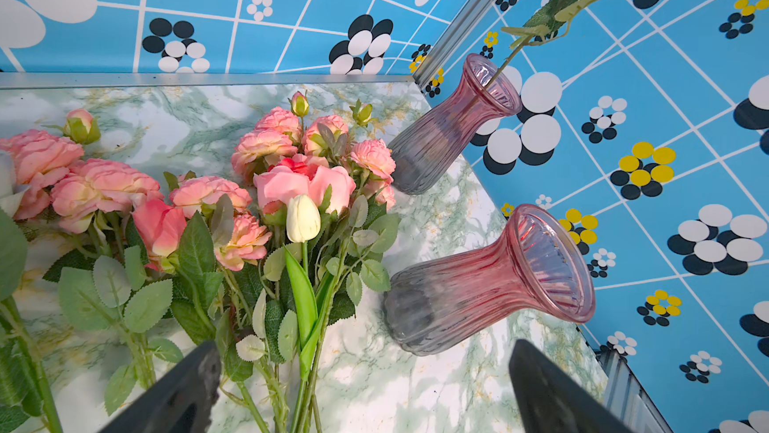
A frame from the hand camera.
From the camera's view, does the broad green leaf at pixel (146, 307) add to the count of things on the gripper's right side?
No.
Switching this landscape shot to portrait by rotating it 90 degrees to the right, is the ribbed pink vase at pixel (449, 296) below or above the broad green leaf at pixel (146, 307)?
Below.
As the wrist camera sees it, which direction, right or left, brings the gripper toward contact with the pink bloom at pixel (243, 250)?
Left.
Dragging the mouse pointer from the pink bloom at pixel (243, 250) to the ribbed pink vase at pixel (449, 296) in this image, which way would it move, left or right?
Right.
